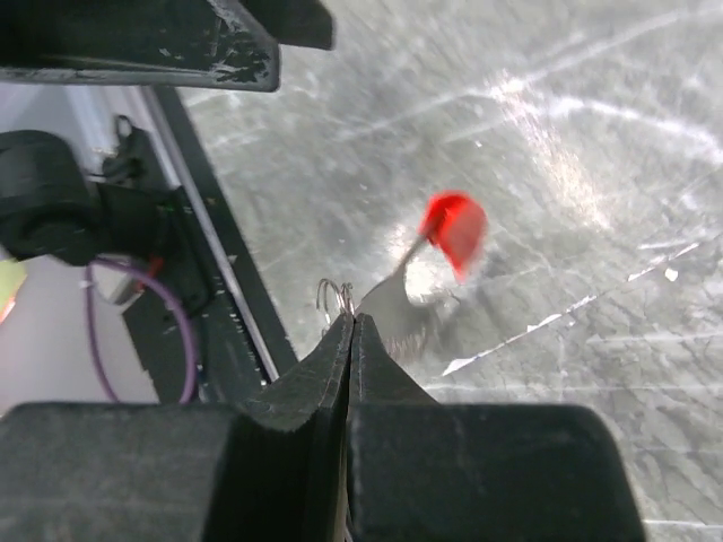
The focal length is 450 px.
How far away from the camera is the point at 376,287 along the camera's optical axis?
333 mm

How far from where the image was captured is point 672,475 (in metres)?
0.251

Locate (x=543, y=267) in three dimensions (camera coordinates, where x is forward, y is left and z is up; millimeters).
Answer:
(284, -112, 1)

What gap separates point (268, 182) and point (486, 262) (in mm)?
197

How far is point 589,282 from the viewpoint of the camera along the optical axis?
27.3 cm

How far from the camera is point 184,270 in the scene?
40.6cm

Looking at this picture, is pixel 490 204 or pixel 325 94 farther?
pixel 325 94

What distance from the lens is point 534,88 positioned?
0.291 meters

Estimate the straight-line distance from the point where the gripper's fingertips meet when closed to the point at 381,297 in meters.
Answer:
0.182

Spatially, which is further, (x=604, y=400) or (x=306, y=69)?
(x=306, y=69)

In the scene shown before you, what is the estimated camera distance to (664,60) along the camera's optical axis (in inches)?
10.24

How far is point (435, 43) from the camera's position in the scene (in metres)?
0.321

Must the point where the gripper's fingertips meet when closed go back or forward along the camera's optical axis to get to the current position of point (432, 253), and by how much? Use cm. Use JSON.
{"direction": "forward", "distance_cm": 16.7}

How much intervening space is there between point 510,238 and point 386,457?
0.919 ft

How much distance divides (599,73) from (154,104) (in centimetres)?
40.3

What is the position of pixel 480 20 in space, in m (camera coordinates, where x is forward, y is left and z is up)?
(0.308, -0.077, 0.173)

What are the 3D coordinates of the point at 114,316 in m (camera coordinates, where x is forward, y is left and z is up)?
(0.450, 0.261, -0.049)

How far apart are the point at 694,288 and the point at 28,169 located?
0.433 meters

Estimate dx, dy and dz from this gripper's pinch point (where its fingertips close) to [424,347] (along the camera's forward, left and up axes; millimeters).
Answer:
(167, -44, -37)

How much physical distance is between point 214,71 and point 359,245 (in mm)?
224

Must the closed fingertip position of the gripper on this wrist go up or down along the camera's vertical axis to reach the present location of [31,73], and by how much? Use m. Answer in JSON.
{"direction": "up", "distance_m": 0.070}

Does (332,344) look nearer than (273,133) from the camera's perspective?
Yes

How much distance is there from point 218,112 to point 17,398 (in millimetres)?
419

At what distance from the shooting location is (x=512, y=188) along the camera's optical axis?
0.295 meters

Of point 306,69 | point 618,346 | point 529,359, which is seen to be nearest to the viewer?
point 618,346

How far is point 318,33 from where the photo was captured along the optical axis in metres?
0.182

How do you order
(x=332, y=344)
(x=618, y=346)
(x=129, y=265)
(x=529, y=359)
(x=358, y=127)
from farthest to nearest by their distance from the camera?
(x=129, y=265) → (x=358, y=127) → (x=529, y=359) → (x=618, y=346) → (x=332, y=344)
